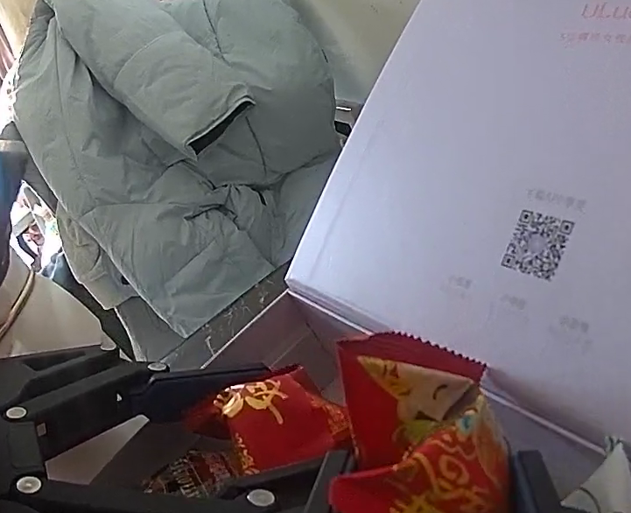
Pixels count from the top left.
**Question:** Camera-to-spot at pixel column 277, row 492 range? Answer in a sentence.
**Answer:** The camera is separated from the spot at pixel column 277, row 492 by 13 cm.

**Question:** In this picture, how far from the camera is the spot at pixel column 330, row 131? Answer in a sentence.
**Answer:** From the viewpoint of this photo, the spot at pixel column 330, row 131 is 86 cm away.

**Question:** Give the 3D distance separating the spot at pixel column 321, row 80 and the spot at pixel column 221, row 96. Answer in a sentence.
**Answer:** The Euclidean distance from the spot at pixel column 321, row 80 to the spot at pixel column 221, row 96 measures 16 cm.

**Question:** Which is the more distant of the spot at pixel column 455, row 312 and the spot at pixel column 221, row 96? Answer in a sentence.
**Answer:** Between the spot at pixel column 455, row 312 and the spot at pixel column 221, row 96, the one lying at greater depth is the spot at pixel column 221, row 96.

